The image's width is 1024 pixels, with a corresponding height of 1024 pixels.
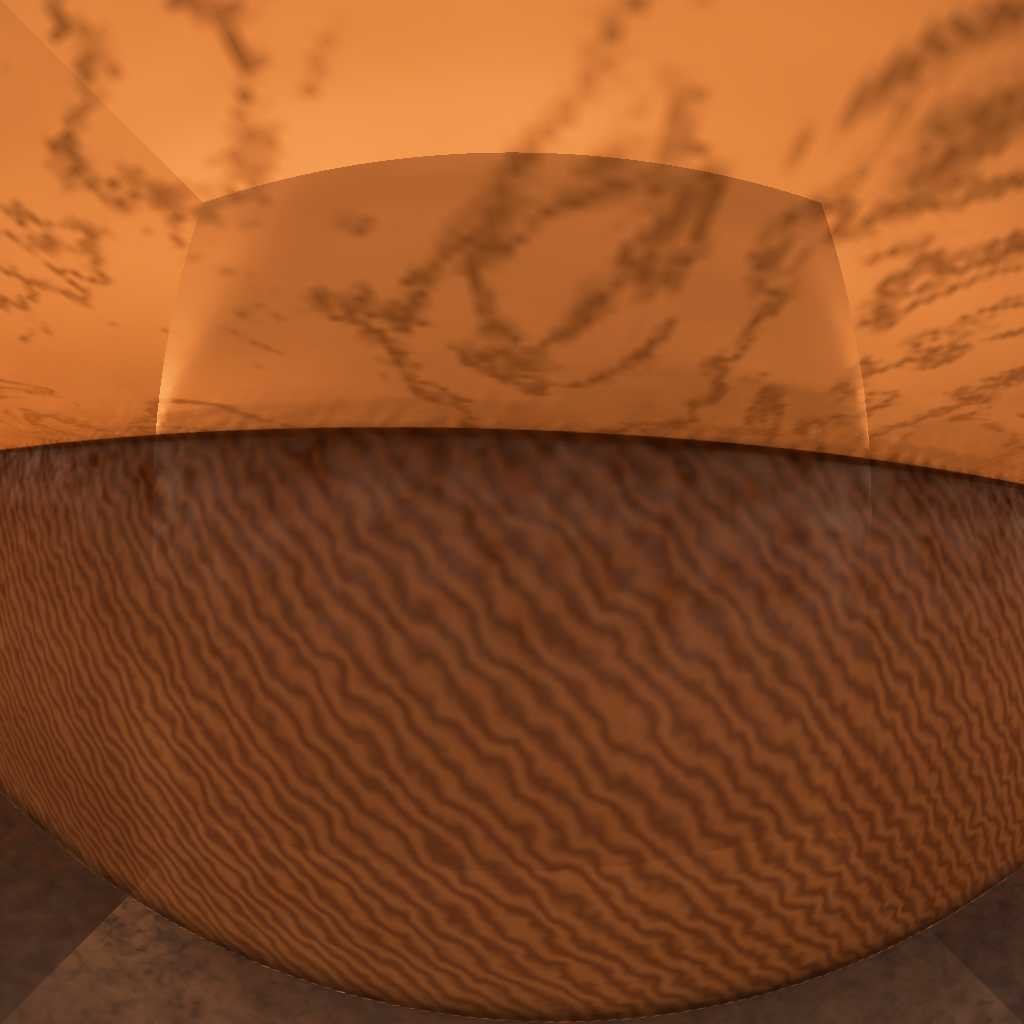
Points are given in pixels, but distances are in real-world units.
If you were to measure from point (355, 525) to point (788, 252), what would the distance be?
0.48 metres

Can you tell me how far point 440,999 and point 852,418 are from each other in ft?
3.03

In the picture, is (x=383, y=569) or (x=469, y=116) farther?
(x=383, y=569)

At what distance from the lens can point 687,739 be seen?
44.7 cm

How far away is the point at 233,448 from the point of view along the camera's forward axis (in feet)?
1.75

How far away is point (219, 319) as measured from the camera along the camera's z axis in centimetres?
27.1

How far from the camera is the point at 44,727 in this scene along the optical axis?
47.4 cm

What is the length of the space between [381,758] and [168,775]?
0.37m

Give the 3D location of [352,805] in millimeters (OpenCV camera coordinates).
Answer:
(-192, 353, 450)

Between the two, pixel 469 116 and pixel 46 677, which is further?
pixel 46 677

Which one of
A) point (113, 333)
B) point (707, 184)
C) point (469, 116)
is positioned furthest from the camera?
point (113, 333)

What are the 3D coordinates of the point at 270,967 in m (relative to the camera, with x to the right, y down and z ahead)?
(-0.389, 0.734, 0.396)

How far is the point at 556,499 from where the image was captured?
49.9 centimetres

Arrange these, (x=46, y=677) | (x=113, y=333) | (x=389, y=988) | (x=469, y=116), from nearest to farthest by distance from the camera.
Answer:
(x=469, y=116) → (x=113, y=333) → (x=389, y=988) → (x=46, y=677)

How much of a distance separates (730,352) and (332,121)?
0.29 meters

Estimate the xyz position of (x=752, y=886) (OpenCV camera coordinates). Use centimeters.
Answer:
(31.8, 49.4, 40.1)

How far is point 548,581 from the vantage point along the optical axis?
19.09 inches

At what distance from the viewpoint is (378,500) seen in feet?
1.67

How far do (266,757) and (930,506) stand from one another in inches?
38.35

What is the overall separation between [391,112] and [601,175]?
0.306ft

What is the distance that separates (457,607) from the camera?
19.09 inches

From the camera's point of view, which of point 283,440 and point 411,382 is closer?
point 411,382

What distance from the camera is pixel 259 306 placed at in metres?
0.26
